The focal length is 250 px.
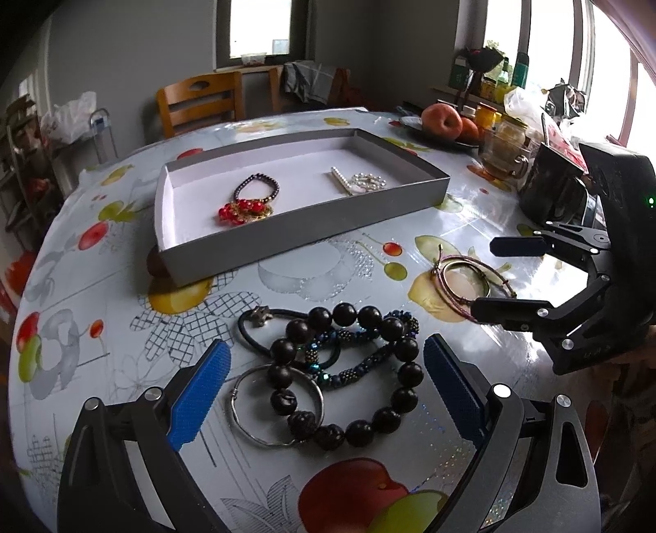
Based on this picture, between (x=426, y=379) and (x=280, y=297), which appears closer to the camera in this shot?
(x=426, y=379)

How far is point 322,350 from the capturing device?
0.474 feet

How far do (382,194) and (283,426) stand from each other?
191mm

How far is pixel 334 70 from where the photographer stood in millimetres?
976

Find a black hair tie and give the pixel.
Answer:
[246,336]

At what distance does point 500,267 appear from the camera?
0.679 feet

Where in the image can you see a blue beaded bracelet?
(361, 369)

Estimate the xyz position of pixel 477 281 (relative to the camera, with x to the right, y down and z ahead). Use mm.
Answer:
(129, 9, 191)

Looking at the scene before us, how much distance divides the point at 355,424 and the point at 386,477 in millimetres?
36

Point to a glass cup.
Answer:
[500,155]

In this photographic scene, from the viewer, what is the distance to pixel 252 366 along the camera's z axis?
13.5 centimetres

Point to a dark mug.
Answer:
(549, 188)

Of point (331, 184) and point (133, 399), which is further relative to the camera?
point (331, 184)

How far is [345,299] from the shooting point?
173 millimetres

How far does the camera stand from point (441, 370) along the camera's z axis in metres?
0.092

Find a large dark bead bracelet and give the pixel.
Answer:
(409, 372)

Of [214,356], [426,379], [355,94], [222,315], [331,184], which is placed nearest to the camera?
[214,356]

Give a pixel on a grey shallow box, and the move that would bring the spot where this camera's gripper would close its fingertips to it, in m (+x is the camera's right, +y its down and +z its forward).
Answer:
[308,223], offset (-0.015, -0.071, 0.059)

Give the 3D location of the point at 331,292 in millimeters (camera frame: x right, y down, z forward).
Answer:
(2, 15, 176)

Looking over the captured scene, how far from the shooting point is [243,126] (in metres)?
0.487

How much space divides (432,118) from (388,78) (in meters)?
0.998

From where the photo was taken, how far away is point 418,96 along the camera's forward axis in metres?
0.974

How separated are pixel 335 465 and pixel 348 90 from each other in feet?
4.633
